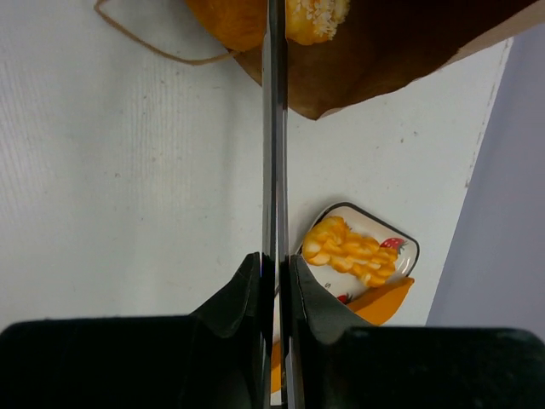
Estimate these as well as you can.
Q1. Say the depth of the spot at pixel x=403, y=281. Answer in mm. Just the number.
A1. 571

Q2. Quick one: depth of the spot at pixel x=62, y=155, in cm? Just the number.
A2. 27.8

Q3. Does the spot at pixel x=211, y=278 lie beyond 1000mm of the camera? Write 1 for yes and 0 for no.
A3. 0

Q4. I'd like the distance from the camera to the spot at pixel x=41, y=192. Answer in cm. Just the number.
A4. 28.1

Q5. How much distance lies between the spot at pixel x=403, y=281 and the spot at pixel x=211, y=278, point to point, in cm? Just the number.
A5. 34.1

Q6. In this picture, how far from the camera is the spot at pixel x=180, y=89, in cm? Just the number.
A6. 30.5

